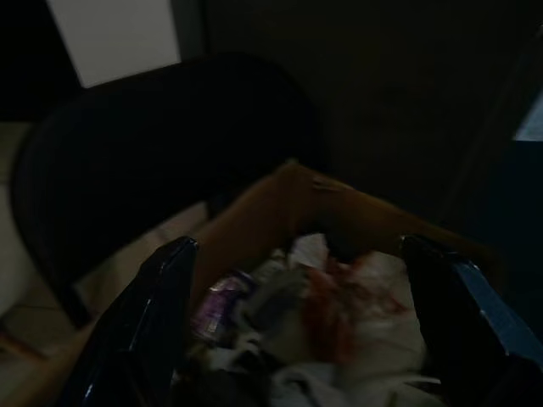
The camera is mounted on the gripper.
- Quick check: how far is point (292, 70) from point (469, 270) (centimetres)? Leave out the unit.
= 47.3
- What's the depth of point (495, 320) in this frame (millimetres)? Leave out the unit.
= 69
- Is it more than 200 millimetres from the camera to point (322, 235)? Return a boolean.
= true
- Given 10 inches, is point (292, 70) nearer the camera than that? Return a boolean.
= false
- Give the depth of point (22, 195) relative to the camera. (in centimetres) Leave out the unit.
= 35.4
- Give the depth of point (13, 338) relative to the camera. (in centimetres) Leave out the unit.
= 77.7
